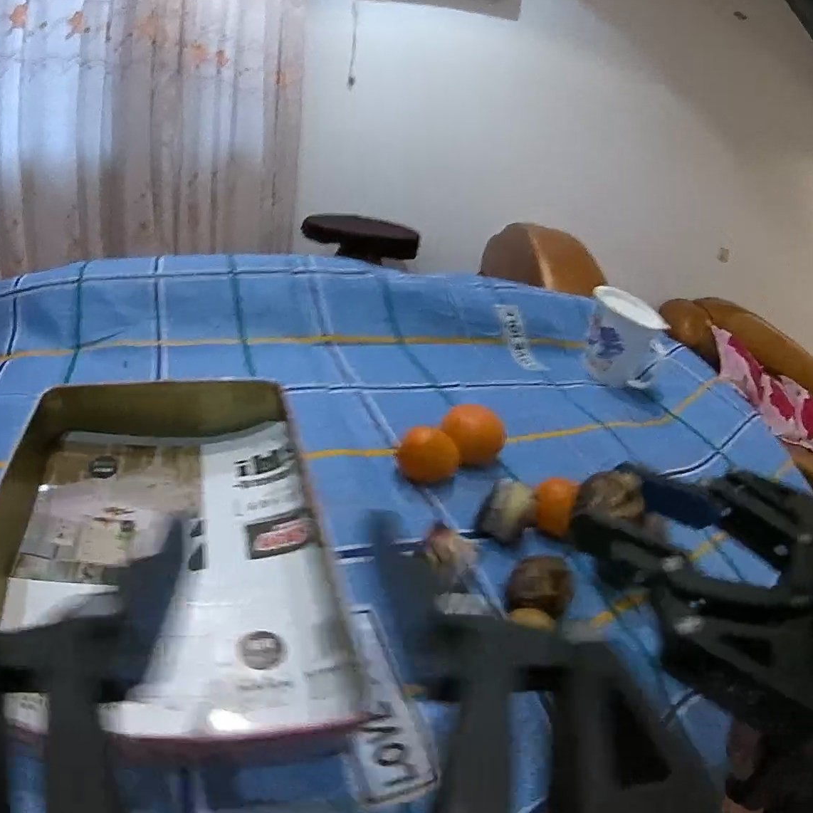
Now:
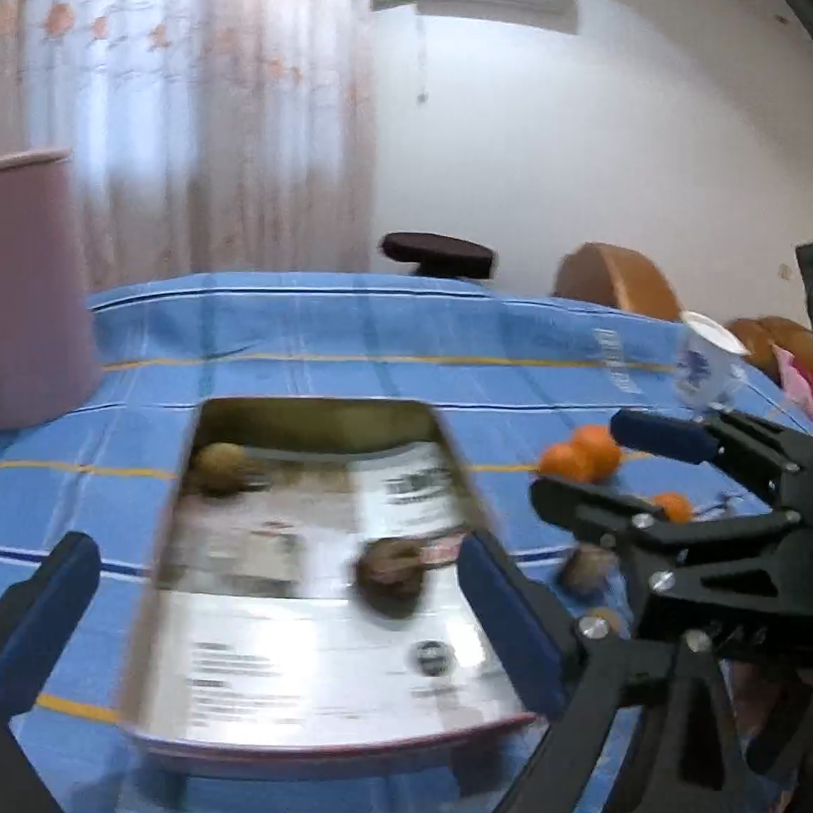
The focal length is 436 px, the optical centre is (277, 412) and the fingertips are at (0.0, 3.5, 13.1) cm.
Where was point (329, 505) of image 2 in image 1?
[173, 490]
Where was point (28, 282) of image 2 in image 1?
out of view
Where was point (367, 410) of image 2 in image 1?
[211, 392]
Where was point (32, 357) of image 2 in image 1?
out of view
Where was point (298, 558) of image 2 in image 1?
[134, 544]
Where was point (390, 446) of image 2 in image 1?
[240, 428]
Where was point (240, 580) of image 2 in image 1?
[75, 567]
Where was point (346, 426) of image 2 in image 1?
[190, 409]
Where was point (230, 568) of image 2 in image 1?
[67, 555]
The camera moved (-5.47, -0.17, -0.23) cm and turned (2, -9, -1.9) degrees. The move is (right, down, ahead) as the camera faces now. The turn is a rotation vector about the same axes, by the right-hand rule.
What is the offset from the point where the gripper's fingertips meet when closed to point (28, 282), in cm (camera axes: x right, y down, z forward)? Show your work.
Match in image 1: out of view, so can't triangulate
Depth ≈ 27.3 cm
Right of the camera ≈ -18.3 cm
Down from the camera ≈ -9.5 cm
From the fingertips = (right, down, depth) - fingertips = (-18.3, -9.5, 27.3) - (0.0, 3.5, 13.1) = (-18.3, -13.0, 14.2) cm
If I closed now, would that point be between the fingertips? no
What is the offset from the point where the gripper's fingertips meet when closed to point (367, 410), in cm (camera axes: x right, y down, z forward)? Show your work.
Match in image 1: (211, 392)
Lens distortion: small
With the camera's turn undone = (211, 392) rotated by (-2, 9, 1.9) degrees = (280, 406)
Disparity in x = 280 - 367 = -87 px
Pixels from centre = 280 - 277 = 3 px
Depth = (focal length × move right - pixels from centre × move ahead) / disparity = (436 × (-5.47) - 3 × (-0.23)) / (-87) = (-2384.92 - (-0.69)) / (-87) = -2384.23 / (-87) = 27.4 cm
Right of the camera = (x - centre x) × depth / focal length = (367 - 277) × 27.4 / 436 = 5.7 cm
Down from the camera = (y - centre y) × depth / focal length = (410 - 412) × 27.4 / 436 = -0.1 cm
From the fingertips = (right, down, depth) - fingertips = (5.7, -0.1, 27.4) - (0.0, 3.5, 13.1) = (5.7, -3.6, 14.3) cm
If I closed now, would that point be between the fingertips? no
